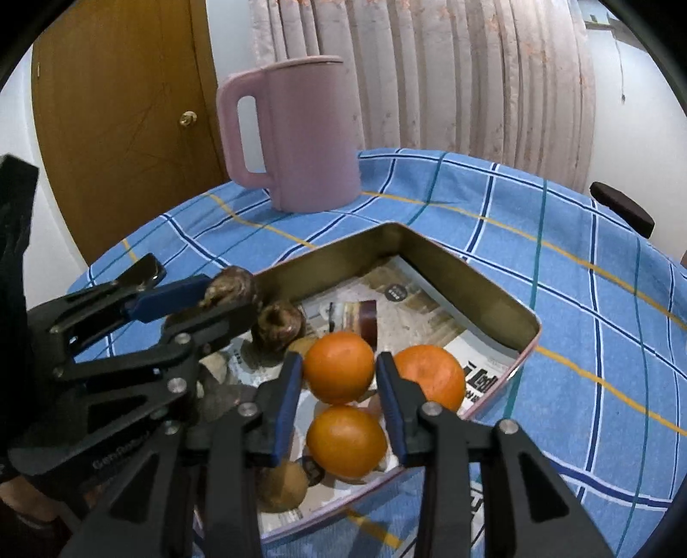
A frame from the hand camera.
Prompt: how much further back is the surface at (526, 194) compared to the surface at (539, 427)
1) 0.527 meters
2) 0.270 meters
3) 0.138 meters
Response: 3) 0.138 meters

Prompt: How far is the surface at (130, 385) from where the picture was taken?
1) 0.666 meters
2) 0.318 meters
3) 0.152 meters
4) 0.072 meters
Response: 4) 0.072 meters

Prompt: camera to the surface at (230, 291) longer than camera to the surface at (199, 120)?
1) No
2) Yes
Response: 1) No

